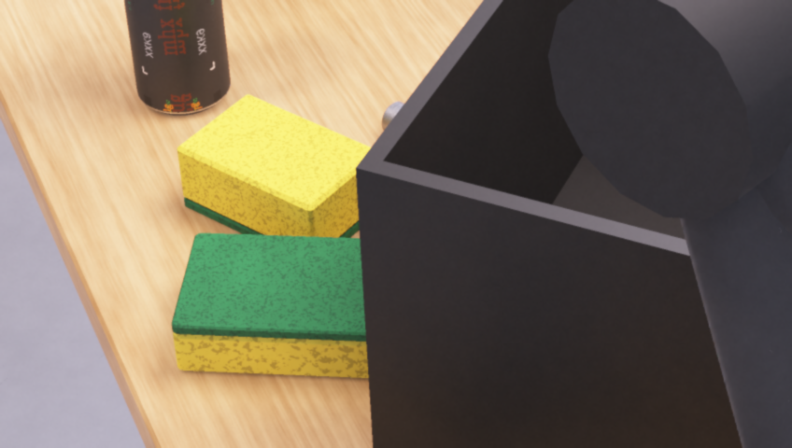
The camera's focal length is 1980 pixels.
The camera sees the sponge at (272, 306) at a depth of ninety-four centimetres.
The camera sees the spot at pixel (522, 47) at a depth of ninety-two centimetres.
The camera sees the spot at pixel (654, 223) at a depth of one hundred two centimetres.
The camera sees the spot at pixel (131, 352) at a depth of ninety-six centimetres.
The camera sees the spot at pixel (189, 68) at a depth of one hundred eight centimetres.
The camera sees the spot at pixel (409, 80) at a depth of one hundred thirteen centimetres.
